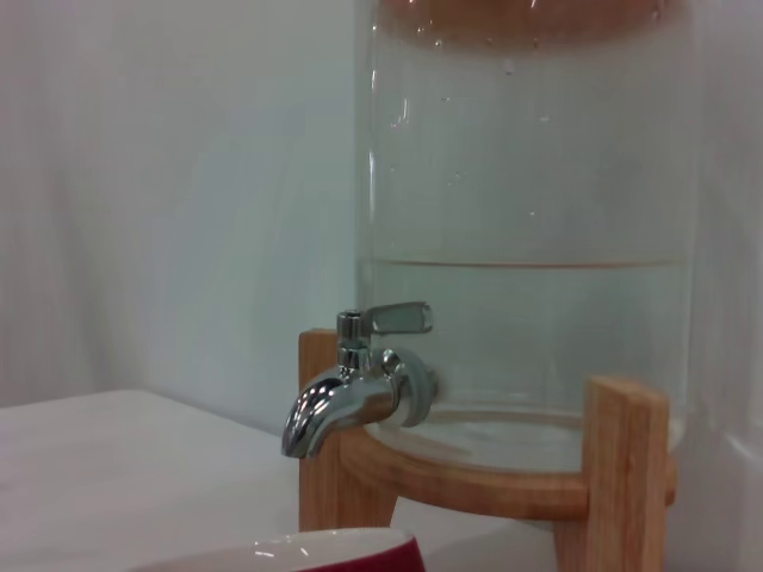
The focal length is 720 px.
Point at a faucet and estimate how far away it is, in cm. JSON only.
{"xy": [379, 384], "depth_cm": 28.2}
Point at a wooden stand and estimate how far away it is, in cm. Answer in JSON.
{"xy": [605, 509], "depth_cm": 25.6}
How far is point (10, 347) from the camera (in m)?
1.115
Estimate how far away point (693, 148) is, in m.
0.393
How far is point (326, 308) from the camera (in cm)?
61.9
